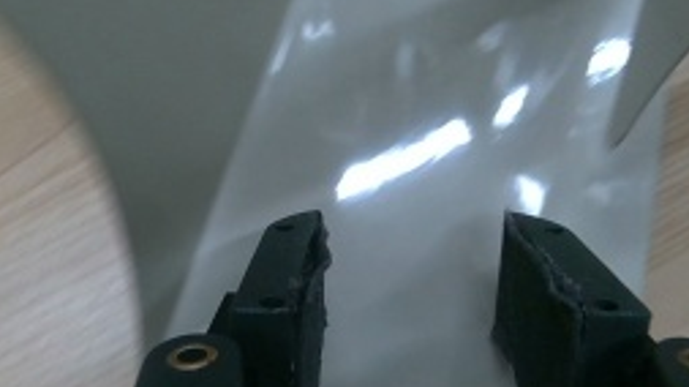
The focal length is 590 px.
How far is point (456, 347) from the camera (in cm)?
11.0
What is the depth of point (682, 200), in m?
0.120
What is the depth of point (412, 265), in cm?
11.5
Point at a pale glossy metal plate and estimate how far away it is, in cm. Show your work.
Pixel: (434, 175)
Edge pixels: (238, 147), (652, 214)
Size in the image = sqrt((652 - 238)**2 + (214 - 147)**2) = 419 px
Actual size ~ 8.5 cm
Distance = focal length * actual size / size in the image = 590 * 8.5 / 419 = 12.0 cm
